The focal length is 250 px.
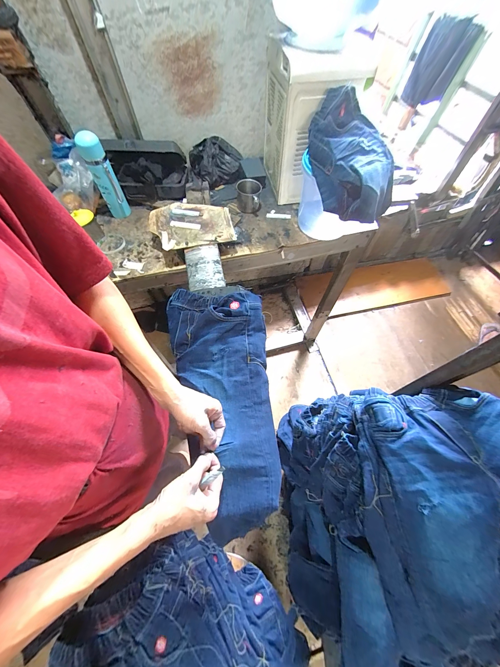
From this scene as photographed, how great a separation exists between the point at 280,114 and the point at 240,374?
2.351 feet

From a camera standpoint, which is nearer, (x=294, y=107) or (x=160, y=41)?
(x=294, y=107)

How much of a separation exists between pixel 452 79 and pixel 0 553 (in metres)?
2.94

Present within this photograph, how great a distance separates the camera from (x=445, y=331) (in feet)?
5.51

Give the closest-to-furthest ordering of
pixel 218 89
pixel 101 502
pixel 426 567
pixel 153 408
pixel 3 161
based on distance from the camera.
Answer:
pixel 3 161 → pixel 101 502 → pixel 153 408 → pixel 426 567 → pixel 218 89

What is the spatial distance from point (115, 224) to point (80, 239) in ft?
2.03

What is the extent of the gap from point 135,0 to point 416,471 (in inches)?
52.82

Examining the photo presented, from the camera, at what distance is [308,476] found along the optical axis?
818 millimetres

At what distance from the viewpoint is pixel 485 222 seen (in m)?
1.72

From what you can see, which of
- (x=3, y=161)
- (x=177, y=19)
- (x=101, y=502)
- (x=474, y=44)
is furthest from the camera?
(x=474, y=44)

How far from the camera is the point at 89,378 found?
281 millimetres

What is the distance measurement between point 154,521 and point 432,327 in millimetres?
1951

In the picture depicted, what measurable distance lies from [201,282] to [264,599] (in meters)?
0.86

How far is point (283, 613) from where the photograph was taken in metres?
0.66

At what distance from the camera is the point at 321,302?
1.23 meters

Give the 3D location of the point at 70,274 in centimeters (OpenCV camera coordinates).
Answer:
(-23.4, -7.7, 31.9)

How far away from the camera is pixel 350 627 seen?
23.24 inches

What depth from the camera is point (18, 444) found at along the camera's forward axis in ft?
0.63

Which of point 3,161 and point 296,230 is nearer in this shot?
point 3,161

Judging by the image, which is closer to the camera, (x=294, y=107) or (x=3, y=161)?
(x=3, y=161)

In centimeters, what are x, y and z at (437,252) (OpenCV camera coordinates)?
(143.6, -61.6, 188.1)

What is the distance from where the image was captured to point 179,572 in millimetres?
610

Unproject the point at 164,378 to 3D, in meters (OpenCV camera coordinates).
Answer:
(-0.137, 0.072, 0.395)
